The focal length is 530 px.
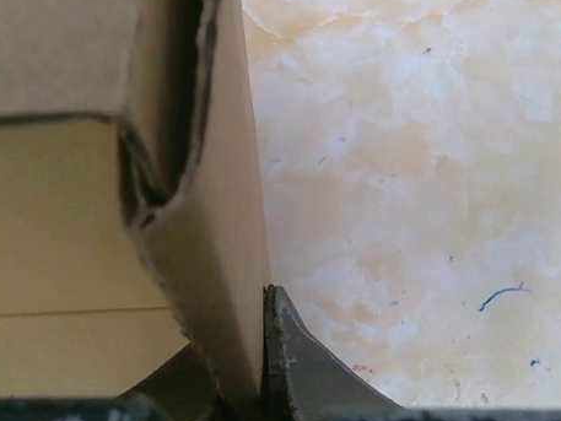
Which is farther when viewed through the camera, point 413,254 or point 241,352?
point 413,254

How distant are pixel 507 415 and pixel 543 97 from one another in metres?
0.221

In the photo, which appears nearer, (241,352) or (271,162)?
(241,352)

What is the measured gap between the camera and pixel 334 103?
23.1 cm

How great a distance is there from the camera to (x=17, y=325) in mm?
215

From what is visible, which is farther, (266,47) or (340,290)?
(266,47)

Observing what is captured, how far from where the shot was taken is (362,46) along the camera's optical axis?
23.6 centimetres

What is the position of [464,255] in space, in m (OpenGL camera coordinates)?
(0.073, -0.018, -0.212)

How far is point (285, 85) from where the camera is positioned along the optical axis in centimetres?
23.5

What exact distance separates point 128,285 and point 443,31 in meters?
0.171

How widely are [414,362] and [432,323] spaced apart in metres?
0.017

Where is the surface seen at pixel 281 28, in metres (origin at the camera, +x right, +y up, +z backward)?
(0.000, 0.082, -0.242)

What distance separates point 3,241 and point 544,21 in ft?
0.759

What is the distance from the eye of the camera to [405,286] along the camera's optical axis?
211mm

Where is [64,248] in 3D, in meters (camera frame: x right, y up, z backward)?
(-0.073, -0.013, -0.177)

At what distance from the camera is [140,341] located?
212 mm

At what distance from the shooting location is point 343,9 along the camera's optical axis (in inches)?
9.48

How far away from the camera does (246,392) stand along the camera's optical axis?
0.282 feet

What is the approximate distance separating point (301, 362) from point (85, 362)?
0.149 metres

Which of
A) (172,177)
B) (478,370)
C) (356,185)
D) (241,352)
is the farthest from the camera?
(356,185)

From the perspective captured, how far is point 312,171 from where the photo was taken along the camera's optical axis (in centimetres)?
22.6

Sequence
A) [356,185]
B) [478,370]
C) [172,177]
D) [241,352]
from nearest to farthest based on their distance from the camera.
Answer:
[172,177] → [241,352] → [478,370] → [356,185]

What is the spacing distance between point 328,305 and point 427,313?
0.039 metres
